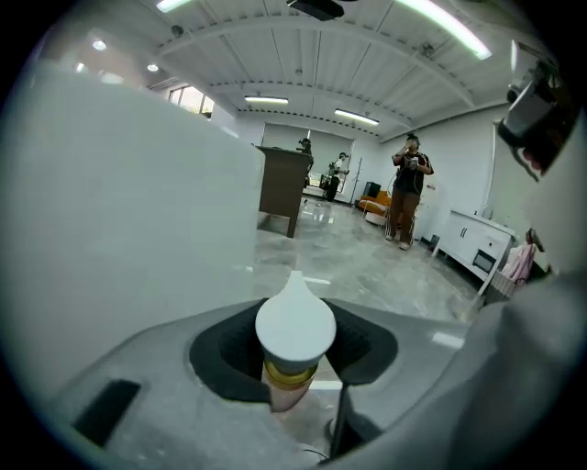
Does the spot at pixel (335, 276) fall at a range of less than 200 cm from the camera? Yes
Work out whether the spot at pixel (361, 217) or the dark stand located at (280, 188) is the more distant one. The spot at pixel (361, 217)
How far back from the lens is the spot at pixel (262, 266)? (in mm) Approximately 830 mm
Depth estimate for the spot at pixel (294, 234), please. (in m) Approximately 1.417 m
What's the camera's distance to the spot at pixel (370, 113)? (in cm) Approximately 289.4 cm
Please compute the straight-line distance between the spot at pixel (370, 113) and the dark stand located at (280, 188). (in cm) Approximately 411.1 cm
